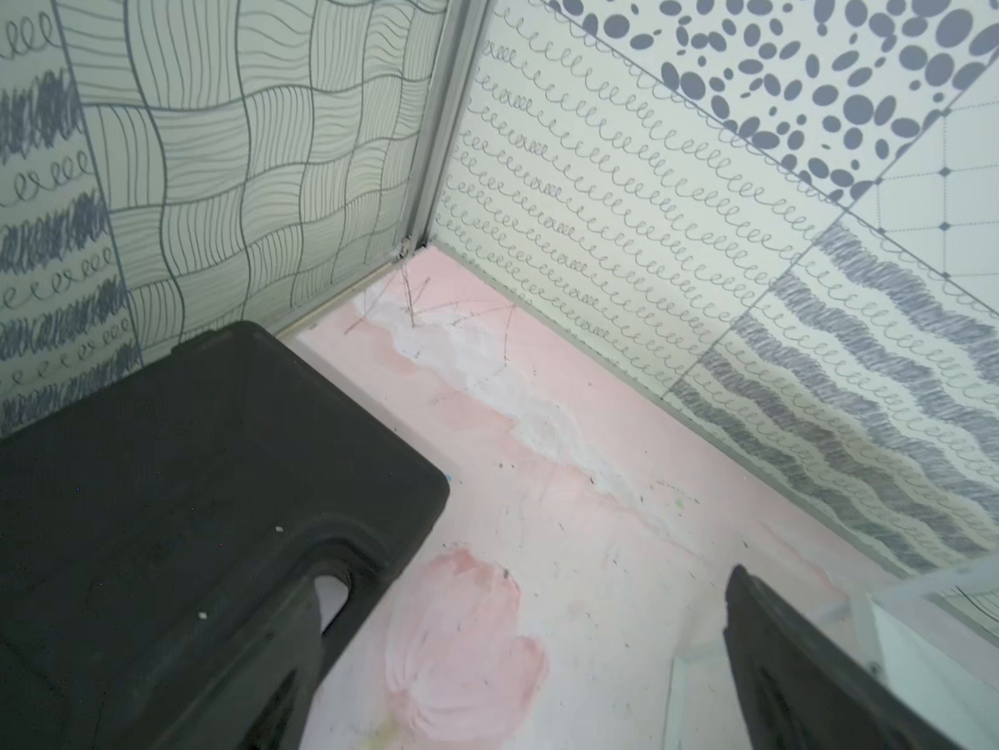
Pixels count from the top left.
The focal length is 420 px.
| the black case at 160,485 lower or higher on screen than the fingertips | Higher. |
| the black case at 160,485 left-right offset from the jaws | Left 7.2 in. |
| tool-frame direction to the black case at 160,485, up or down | Down. |
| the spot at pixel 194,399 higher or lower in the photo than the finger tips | Higher. |
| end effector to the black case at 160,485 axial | 3.9 in. |
